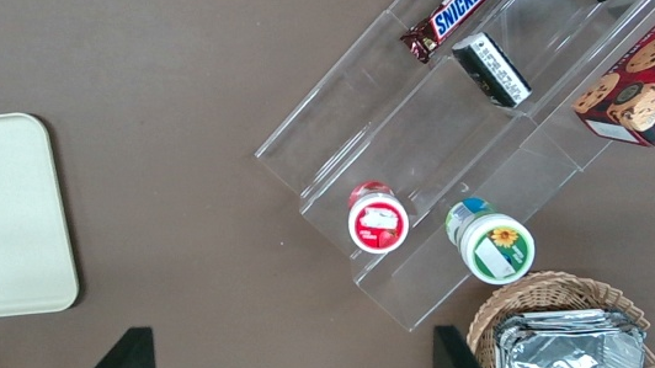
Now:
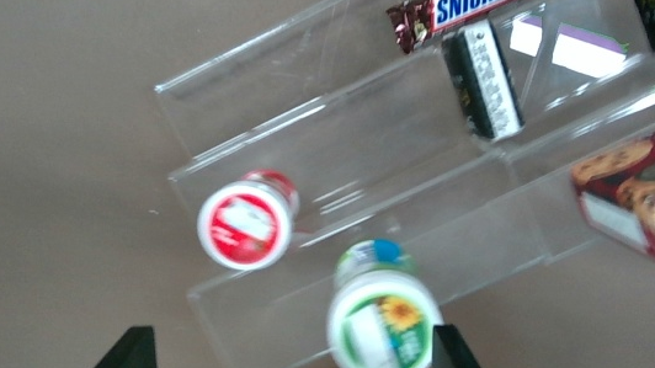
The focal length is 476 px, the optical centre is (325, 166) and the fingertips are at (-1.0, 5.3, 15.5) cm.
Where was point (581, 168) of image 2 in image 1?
[579, 104]
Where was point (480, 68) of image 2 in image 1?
[489, 64]
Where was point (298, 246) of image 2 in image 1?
[412, 225]
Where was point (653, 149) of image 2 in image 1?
[620, 79]
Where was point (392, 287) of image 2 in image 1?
[492, 223]
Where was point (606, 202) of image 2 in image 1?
[602, 123]
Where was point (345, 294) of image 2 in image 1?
[467, 239]
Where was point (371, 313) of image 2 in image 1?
[487, 243]
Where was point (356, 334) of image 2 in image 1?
[482, 259]
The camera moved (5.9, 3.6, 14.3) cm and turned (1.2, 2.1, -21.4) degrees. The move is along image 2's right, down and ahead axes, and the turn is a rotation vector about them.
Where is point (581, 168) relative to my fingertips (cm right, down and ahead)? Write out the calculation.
Match in image 1: (579, 104)
Lens distortion: small
Corrected for the turn = (579, 104) rotated by (-1.2, -2.1, 21.4) degrees = (560, 207)
Parallax in y = 207 - 168 = 39 px
Pixels from centre = 207 - 166 = 41 px
Depth = (focal length × move down - pixels from centre × move ahead) / parallax = (476 × 3.6 - 41 × 14.3) / 39 = (1713.6 - 586.3) / 39 = 1127.3 / 39 = 28.9 cm
Right of the camera ≈ 15.7 cm
Down from the camera ≈ 0.1 cm
From the fingertips = (right, down, depth) - fingertips = (15.7, 0.1, 28.9) - (-1.0, 5.3, 15.5) = (16.7, -5.2, 13.4) cm
Would the fingertips close on that exact spot? no
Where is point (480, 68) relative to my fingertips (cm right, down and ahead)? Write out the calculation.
Match in image 1: (489, 64)
Lens distortion: small
Corrected for the turn = (489, 64) rotated by (-1.2, -2.1, 21.4) degrees = (493, 138)
Parallax in y = 138 - 68 = 70 px
Pixels from centre = 138 - 166 = -28 px
Depth = (focal length × move down - pixels from centre × move ahead) / parallax = (476 × 3.6 - (-28) × 14.3) / 70 = (1713.6 - (-400.4)) / 70 = 2114 / 70 = 30.2 cm
Right of the camera = (x - centre x) × depth / focal length = (480 - 325) × 30.2 / 476 = 9.8 cm
Down from the camera = (y - centre y) × depth / focal length = (68 - 166) × 30.2 / 476 = -6.2 cm
From the fingertips = (right, down, depth) - fingertips = (9.8, -6.2, 30.2) - (-1.0, 5.3, 15.5) = (10.8, -11.5, 14.7) cm
Would the fingertips close on that exact spot? no
